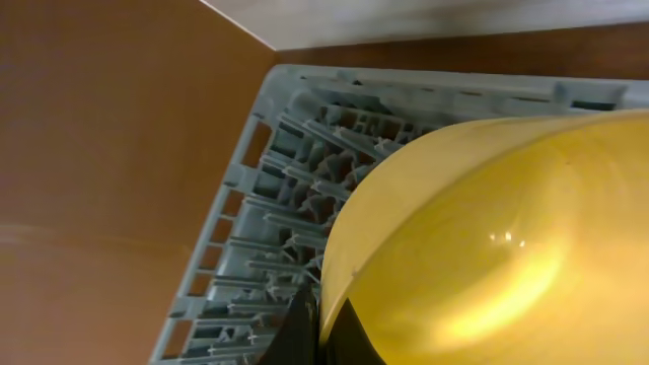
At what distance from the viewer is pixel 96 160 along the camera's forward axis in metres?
0.503

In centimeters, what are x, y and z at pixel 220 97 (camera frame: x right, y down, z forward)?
(-19.2, -15.6, 60.0)

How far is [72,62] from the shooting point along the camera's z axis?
1.514ft

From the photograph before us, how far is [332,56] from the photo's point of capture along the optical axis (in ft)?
1.681

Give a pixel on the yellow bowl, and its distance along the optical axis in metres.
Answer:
(487, 243), 0.136 metres

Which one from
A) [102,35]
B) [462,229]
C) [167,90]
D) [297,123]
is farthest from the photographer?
[167,90]

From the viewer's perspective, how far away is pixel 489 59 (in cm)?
32.1

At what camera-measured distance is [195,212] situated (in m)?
0.613

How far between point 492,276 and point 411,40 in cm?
34.2

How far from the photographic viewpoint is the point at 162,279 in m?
0.603

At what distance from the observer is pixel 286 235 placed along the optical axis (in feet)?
1.477

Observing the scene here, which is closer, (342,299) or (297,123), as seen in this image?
(342,299)

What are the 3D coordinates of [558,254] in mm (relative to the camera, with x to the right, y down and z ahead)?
(95, 29, 132)

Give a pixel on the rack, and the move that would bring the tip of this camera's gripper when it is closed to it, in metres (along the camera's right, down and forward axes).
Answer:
(254,223), offset (-0.100, 0.023, 0.369)

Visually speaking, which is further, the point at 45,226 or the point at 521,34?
the point at 45,226

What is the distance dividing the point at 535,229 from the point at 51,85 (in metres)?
0.587

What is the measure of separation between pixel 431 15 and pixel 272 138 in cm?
24.1

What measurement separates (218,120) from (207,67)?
93mm

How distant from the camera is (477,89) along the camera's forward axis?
222 mm
